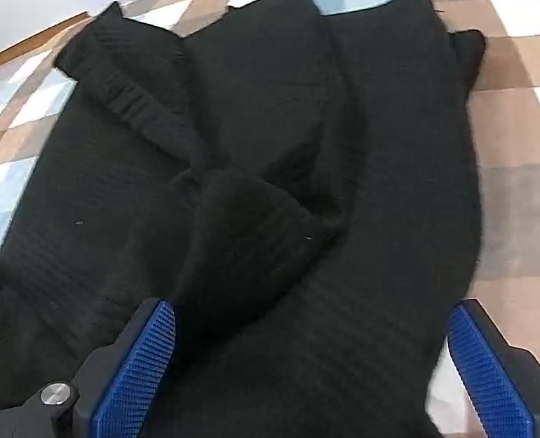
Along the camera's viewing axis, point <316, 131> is 22 cm out.
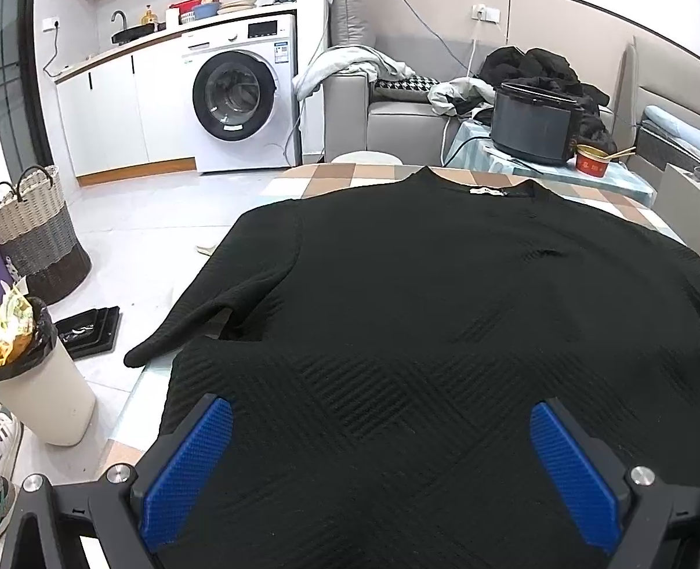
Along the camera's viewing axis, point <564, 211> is 52 cm out.
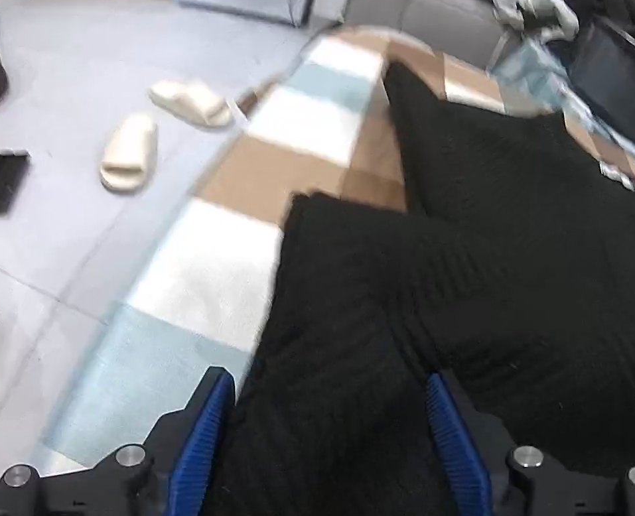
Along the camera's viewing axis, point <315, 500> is 10 cm out.
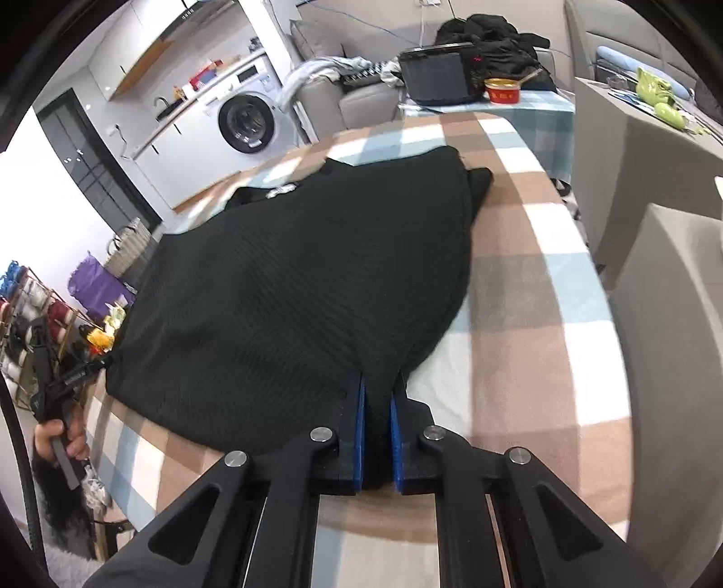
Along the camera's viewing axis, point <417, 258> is 20 cm out.
